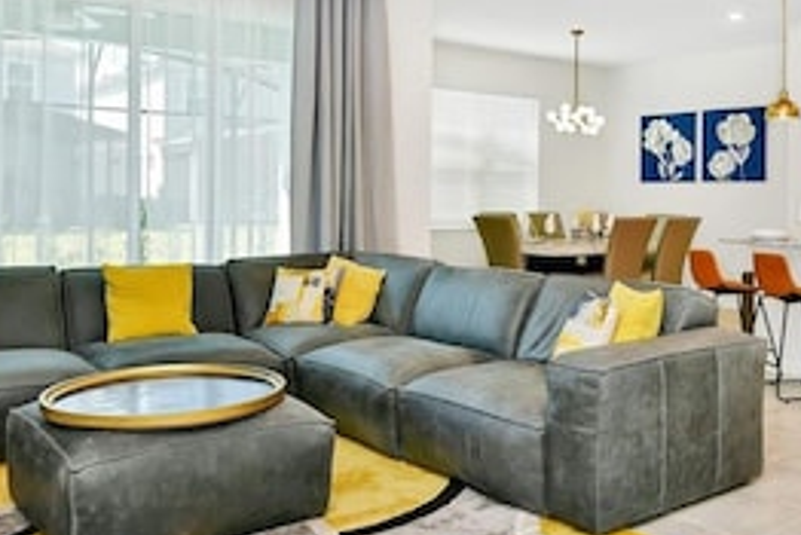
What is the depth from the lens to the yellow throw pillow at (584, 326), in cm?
384.0
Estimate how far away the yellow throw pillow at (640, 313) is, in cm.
370.3
